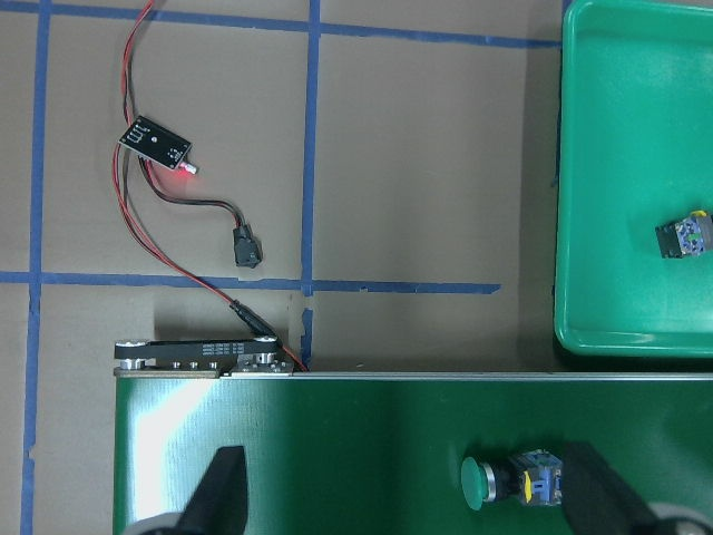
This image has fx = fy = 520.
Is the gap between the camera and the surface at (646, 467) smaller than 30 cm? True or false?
False.
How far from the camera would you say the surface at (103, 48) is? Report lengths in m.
About 0.463 m.
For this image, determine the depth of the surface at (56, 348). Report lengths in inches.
About 18.0 in.
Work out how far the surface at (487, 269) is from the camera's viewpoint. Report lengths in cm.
About 49.8 cm.
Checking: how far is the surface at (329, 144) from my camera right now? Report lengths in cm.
About 48.3 cm.
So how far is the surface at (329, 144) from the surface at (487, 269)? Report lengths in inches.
About 7.6 in.
